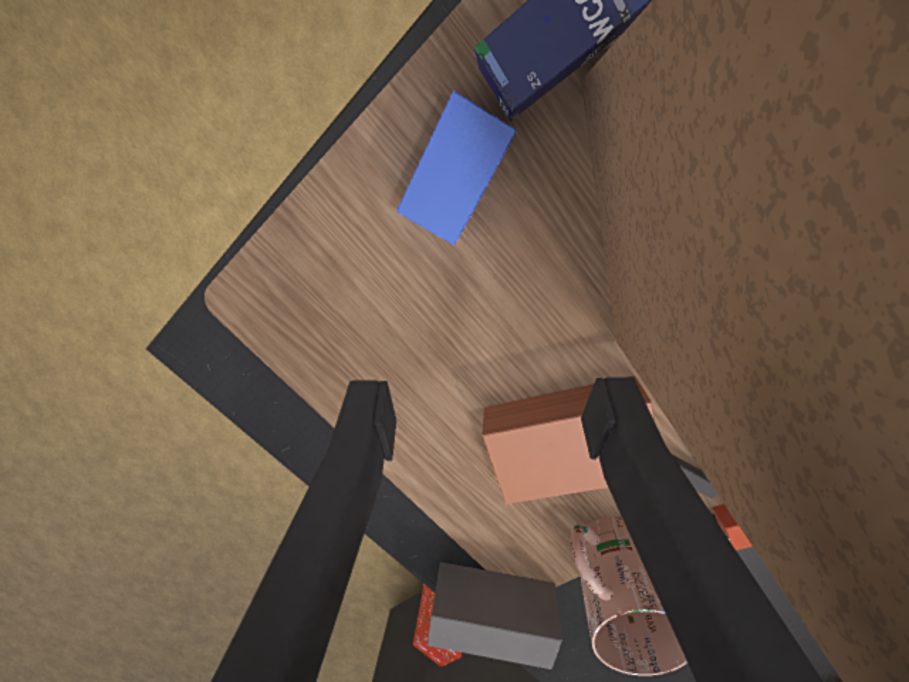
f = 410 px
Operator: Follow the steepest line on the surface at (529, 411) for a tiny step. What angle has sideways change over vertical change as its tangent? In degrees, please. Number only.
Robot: 0
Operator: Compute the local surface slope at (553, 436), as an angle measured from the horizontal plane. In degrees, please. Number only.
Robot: 0
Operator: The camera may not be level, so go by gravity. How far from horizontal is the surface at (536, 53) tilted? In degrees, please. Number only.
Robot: 0
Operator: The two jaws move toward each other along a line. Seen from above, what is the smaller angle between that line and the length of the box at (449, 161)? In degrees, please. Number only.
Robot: 60
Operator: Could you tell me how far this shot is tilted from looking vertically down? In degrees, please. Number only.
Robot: 23
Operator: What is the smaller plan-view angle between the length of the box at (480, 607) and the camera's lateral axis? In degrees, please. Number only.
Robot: 7
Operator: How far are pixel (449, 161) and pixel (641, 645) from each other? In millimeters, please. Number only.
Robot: 381
